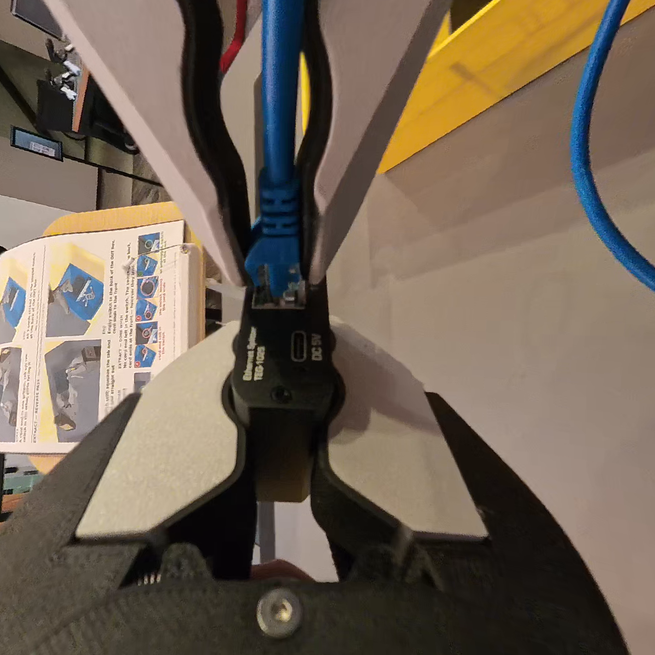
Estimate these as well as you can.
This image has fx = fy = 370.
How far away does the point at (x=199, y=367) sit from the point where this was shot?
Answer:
Around 9.7 centimeters
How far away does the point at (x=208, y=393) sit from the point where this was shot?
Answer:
Around 8.8 centimeters
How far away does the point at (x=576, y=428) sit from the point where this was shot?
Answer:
Around 28.3 centimeters
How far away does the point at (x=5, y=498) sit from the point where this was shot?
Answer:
Around 199.7 centimeters
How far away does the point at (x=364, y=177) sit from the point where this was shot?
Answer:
Around 7.5 centimeters
